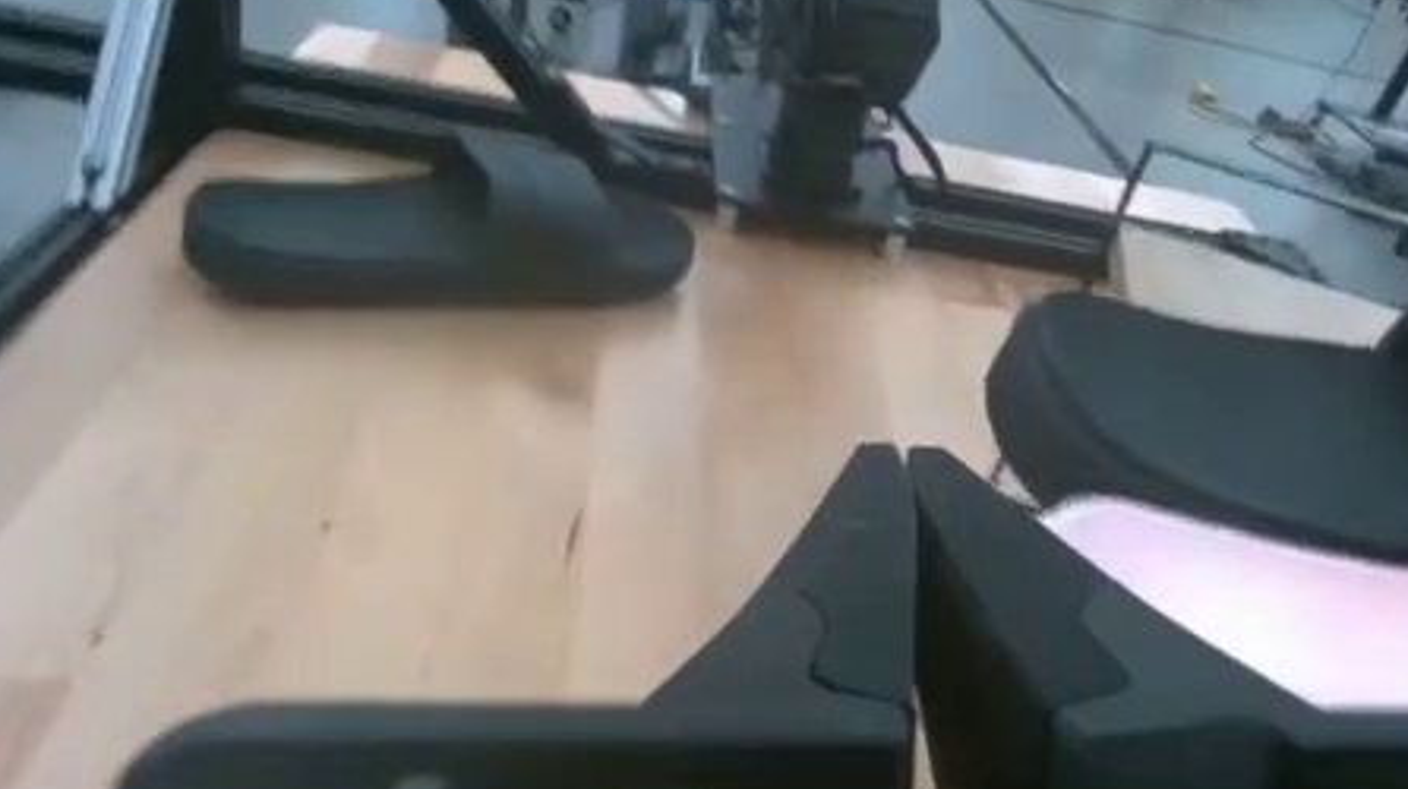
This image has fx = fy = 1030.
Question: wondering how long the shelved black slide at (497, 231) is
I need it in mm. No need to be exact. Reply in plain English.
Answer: I'd put the shelved black slide at (497, 231) at 229 millimetres.

